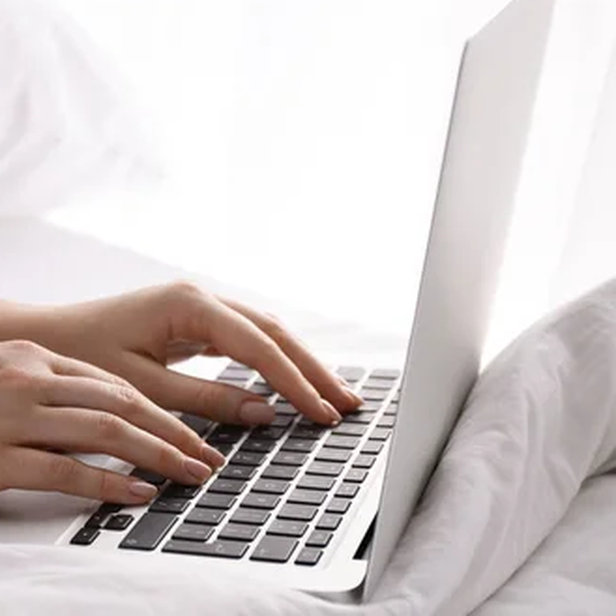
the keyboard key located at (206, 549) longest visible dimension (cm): 3.2
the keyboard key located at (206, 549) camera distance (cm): 94.6
